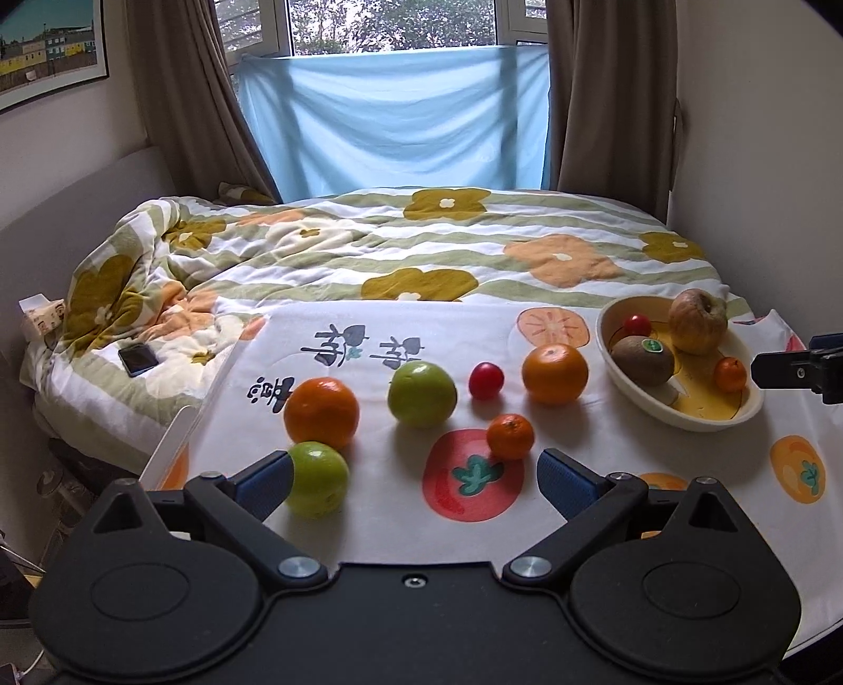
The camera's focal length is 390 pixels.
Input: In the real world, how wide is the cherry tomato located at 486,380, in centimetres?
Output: 3.2
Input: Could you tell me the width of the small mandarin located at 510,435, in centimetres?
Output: 3.7
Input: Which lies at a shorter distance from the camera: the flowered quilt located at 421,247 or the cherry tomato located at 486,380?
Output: cherry tomato
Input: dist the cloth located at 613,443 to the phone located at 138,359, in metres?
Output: 0.911
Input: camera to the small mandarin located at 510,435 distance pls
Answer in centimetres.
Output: 28.0
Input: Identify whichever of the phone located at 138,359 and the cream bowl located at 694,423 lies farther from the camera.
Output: phone
